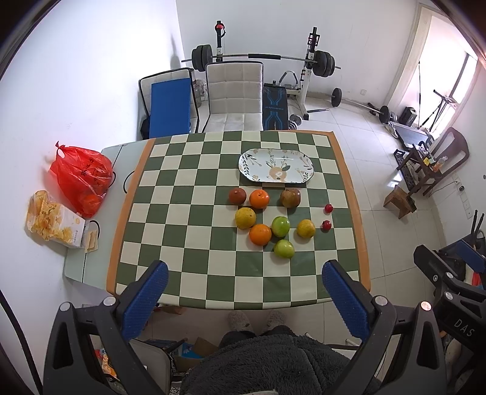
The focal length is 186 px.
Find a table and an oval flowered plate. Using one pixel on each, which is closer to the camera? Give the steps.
Table: pixel (91, 267), depth ≈ 48.7 cm
Oval flowered plate: pixel (277, 165), depth ≈ 67.0 cm
Comparison: 48.7 < 67.0
Closer to the camera: table
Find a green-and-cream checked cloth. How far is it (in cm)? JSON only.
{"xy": [194, 243], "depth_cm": 54.5}
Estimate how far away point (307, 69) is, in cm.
160.8
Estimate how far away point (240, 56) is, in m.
1.506
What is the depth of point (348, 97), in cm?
211.4
